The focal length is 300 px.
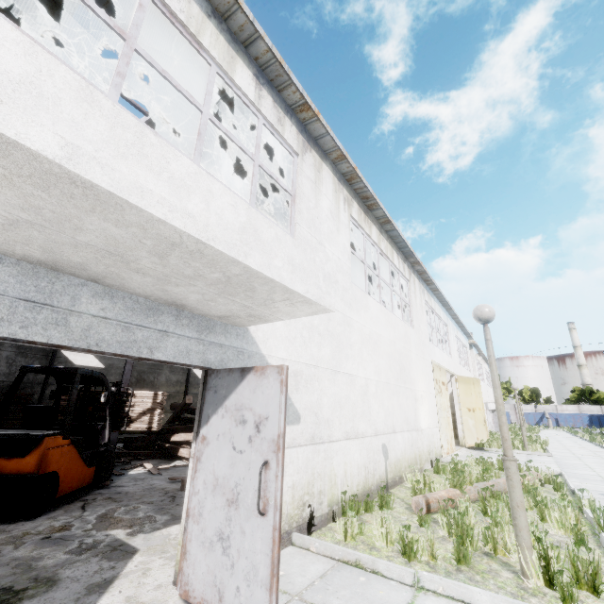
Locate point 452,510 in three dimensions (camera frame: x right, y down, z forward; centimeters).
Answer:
(246, 339, 493)

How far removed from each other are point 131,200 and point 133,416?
7.84 m

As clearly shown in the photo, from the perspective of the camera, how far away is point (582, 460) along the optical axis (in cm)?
1380

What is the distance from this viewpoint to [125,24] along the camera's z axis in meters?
5.32

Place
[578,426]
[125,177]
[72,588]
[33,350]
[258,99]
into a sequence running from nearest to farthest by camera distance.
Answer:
[125,177] → [72,588] → [258,99] → [33,350] → [578,426]

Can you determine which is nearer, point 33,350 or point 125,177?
point 125,177

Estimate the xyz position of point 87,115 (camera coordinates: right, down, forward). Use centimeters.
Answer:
(-213, -185, 300)

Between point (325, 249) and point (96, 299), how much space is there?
4793mm

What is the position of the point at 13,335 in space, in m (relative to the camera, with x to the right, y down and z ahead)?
(-2.18, 0.25, 2.29)

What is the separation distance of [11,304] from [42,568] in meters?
3.19

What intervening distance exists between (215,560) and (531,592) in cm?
352

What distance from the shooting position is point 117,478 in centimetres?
745

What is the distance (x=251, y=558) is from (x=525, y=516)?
3.43m

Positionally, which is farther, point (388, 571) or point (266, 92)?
point (266, 92)

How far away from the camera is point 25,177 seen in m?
1.50

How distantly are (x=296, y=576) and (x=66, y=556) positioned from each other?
2775 mm

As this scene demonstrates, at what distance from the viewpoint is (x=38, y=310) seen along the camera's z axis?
7.98ft

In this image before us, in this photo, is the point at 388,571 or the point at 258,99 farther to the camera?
the point at 258,99

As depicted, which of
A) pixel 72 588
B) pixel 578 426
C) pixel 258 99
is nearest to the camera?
pixel 72 588

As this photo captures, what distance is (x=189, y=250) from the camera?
7.07 feet

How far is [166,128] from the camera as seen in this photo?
7508mm

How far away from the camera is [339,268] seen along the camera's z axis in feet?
23.7

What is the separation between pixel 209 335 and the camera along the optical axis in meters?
3.78
